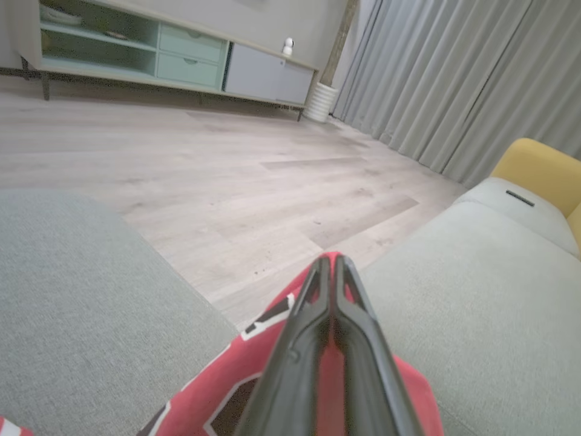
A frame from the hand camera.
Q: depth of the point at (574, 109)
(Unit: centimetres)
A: 238.7
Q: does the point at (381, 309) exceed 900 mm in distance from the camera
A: No
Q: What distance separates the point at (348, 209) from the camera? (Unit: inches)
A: 62.2
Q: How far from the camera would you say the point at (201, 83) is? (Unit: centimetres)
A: 210.2
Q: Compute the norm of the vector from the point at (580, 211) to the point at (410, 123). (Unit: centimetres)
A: 205.8
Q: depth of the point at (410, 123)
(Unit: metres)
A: 3.359
